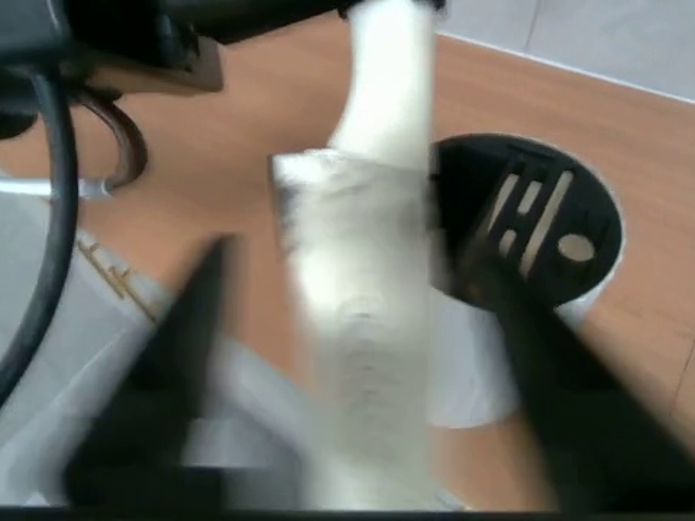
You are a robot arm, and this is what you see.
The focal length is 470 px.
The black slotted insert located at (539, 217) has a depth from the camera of 0.304 meters.
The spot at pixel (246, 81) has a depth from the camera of 0.758 meters.
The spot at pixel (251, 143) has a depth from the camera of 0.650 meters.
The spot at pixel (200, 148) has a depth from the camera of 0.654 meters.
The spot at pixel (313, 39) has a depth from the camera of 0.818 meters.
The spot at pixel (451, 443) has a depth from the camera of 0.378 meters.
